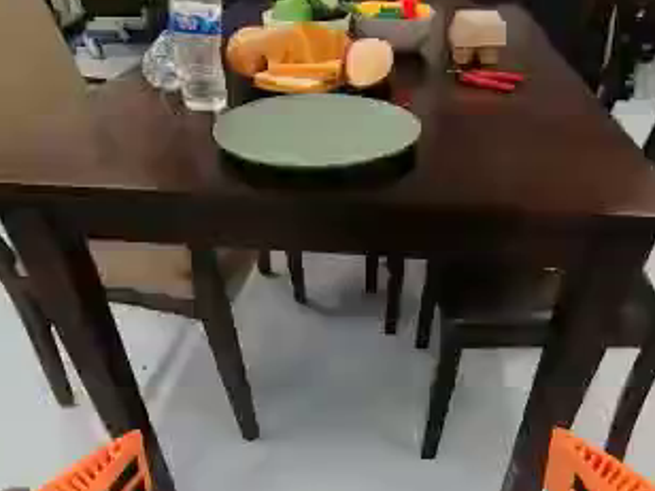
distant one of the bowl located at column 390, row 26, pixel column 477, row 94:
the bowl located at column 390, row 26
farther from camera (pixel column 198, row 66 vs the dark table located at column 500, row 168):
pixel column 198, row 66
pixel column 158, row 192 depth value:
55.5 cm
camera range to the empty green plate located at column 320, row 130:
68.5 cm
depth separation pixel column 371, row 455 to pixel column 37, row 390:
18.8 cm
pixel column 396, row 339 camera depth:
135.7 cm
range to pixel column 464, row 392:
118.8 cm
